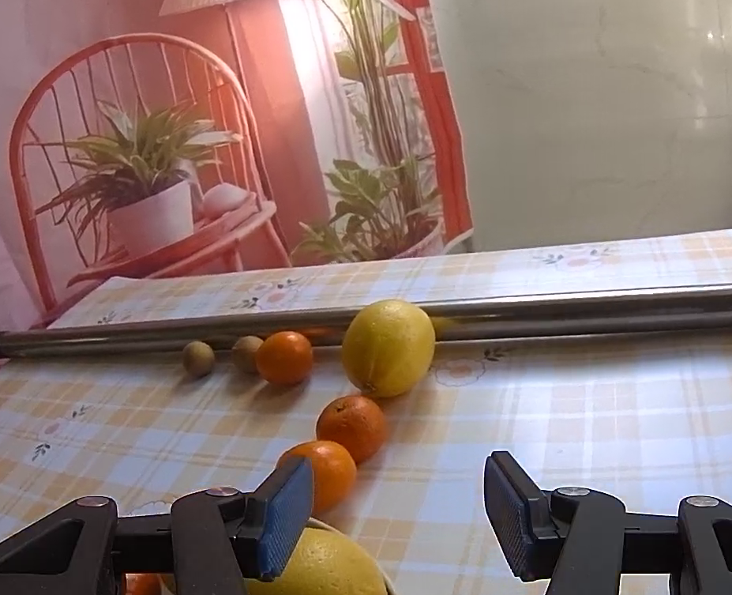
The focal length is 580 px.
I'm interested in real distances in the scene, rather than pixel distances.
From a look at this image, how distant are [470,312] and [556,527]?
11.44 inches

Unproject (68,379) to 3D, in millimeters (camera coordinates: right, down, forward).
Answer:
(-274, 72, 491)

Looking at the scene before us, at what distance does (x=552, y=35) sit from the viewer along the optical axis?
4.035ft

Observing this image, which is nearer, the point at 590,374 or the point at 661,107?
the point at 590,374

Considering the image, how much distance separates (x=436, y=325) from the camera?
1.268ft

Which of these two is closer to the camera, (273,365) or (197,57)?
(273,365)

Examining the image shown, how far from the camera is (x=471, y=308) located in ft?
1.241

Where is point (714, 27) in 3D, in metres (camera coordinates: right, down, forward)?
(0.796, -0.643, 1.096)

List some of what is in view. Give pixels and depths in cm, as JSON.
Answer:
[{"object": "big lemon", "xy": [320, 581], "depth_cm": 18.1}, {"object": "mandarin", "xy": [284, 358], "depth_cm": 38.7}, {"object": "large lemon", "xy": [389, 348], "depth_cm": 33.3}, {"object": "long metal pole", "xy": [584, 312], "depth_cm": 35.0}]

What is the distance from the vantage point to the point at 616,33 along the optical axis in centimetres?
118.1

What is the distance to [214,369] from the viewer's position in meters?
0.441

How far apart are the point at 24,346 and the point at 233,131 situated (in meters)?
0.512

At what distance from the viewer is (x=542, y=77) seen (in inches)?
50.33

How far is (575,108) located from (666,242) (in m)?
0.953

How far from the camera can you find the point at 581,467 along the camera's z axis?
265mm

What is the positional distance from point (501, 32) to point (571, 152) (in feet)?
1.093

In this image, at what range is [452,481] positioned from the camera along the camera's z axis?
0.281m

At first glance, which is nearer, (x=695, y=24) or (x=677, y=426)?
(x=677, y=426)
